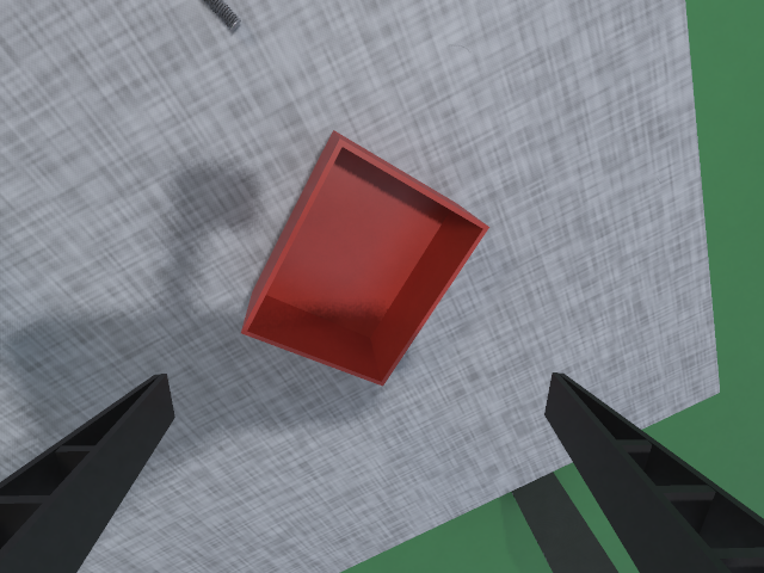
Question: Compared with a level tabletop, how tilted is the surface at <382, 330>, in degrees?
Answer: 89°.

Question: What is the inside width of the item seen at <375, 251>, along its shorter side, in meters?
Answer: 0.068 m.

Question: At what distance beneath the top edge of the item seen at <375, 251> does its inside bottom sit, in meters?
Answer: 0.040 m.

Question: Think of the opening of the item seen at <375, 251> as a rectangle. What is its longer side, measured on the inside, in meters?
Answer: 0.086 m.

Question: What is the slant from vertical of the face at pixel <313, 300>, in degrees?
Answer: 90°.

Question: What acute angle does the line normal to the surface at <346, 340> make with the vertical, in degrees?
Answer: 90°.

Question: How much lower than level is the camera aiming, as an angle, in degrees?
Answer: 63°.

